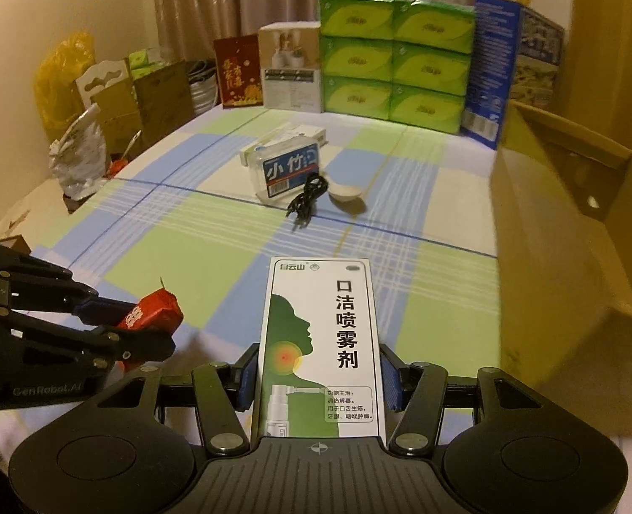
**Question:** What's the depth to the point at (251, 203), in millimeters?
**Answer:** about 359 millimeters

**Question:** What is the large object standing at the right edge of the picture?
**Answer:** It is an open cardboard box.

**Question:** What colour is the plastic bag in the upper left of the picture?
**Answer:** The plastic bag is yellow.

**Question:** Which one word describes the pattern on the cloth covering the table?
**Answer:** Plaid

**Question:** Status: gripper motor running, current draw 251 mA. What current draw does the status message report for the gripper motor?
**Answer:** The reported current draw is 251 mA.

